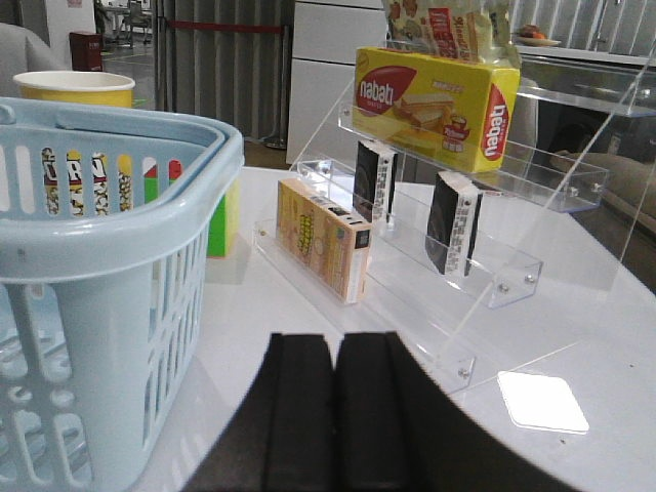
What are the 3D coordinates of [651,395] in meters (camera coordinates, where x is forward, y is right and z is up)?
(0.421, 0.271, -0.134)

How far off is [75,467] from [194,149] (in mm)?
216

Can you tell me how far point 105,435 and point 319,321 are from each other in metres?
0.247

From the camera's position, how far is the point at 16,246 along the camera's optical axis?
178 mm

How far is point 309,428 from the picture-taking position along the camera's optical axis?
83 millimetres

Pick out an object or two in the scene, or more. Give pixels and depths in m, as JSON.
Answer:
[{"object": "yellow nabati box", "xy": [436, 103], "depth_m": 0.475}, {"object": "pale yellow box", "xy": [324, 241], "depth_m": 0.509}]

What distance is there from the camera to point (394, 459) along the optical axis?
0.078 m

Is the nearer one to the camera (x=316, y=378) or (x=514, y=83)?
(x=316, y=378)

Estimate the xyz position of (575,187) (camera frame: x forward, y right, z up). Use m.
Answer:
(0.385, 0.190, 0.036)

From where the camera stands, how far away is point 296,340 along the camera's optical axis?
0.357 feet

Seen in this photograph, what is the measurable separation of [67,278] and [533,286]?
0.334 metres

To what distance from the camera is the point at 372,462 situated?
7.8 cm

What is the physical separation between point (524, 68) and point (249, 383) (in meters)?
0.373

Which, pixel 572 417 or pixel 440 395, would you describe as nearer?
pixel 440 395

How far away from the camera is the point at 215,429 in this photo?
1.134ft

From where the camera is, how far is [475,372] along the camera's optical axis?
0.429 meters

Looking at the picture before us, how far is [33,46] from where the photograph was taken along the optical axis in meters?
1.556
